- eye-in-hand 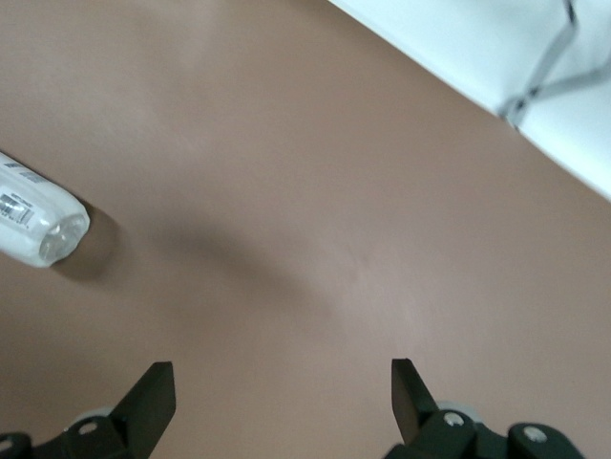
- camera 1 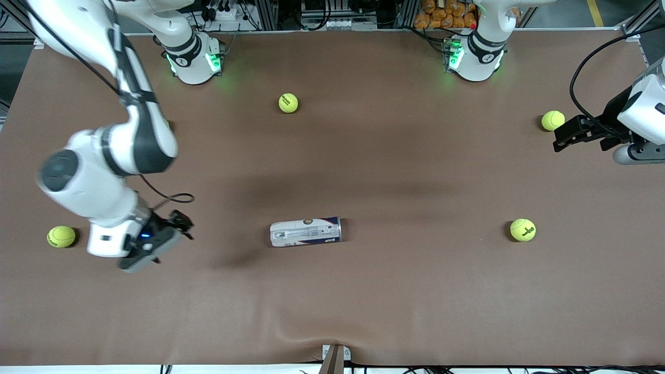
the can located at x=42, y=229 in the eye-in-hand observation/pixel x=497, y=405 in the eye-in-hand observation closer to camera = The can located at x=42, y=229 in the eye-in-hand observation.
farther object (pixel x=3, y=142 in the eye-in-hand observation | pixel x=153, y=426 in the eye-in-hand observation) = Pixel x=3, y=142 in the eye-in-hand observation.
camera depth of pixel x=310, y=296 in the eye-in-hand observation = 38.2 cm.
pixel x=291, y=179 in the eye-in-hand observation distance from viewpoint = 39.2 cm.
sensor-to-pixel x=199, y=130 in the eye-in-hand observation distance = 39.3 cm.
